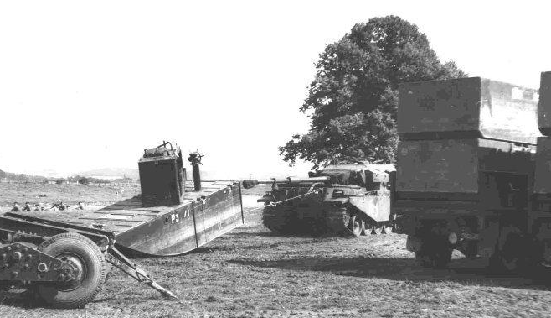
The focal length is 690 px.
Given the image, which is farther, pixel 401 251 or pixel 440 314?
pixel 401 251

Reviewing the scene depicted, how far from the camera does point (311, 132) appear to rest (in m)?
35.5

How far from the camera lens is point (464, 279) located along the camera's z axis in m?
11.9

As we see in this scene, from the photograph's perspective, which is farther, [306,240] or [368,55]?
[368,55]

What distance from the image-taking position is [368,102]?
117 feet

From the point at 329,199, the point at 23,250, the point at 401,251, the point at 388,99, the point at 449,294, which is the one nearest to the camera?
the point at 23,250

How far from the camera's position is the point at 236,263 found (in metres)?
13.8

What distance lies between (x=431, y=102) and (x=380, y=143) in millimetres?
21328

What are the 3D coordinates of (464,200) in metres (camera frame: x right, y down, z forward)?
(3.48, 0.76, 12.74)

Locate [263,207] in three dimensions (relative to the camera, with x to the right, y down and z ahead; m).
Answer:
(-0.38, 1.51, 21.41)

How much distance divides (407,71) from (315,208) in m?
16.1

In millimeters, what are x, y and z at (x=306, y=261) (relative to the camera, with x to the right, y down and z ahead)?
(646, 2160, 14545)

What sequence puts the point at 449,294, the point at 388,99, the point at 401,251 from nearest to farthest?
the point at 449,294
the point at 401,251
the point at 388,99

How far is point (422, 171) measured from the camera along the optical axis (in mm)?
13111

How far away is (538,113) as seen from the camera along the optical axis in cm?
1193

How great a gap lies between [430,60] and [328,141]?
674cm

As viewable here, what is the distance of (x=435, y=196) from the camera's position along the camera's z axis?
13.1 meters

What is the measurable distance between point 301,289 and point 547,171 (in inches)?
188

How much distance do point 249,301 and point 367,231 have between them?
41.4 feet

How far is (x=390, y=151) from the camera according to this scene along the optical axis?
34043mm

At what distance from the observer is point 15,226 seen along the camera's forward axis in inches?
362

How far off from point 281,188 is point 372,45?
54.8 ft

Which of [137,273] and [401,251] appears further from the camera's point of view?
[401,251]
